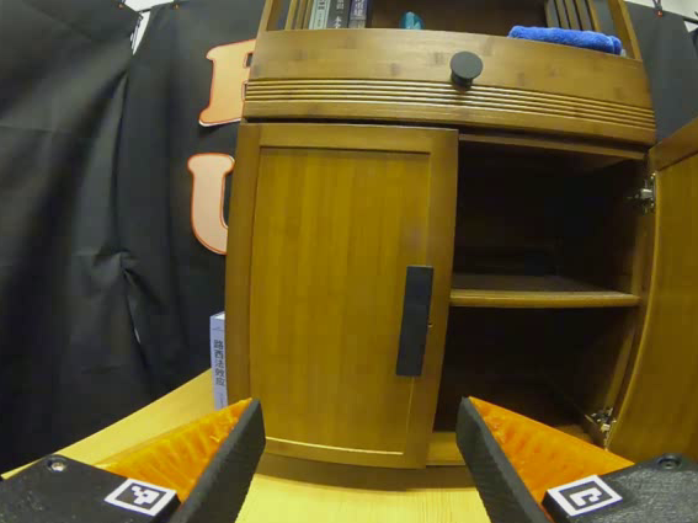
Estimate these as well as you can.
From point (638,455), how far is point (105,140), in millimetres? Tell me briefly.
The vector from point (638,455) to point (105,140) has a length of 1419 millimeters.
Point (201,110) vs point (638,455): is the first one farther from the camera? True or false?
true
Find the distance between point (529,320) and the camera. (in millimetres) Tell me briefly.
From the lens, point (529,320) is about 779 millimeters away.
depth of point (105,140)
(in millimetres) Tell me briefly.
Point (105,140) lies at roughly 960 millimeters from the camera.
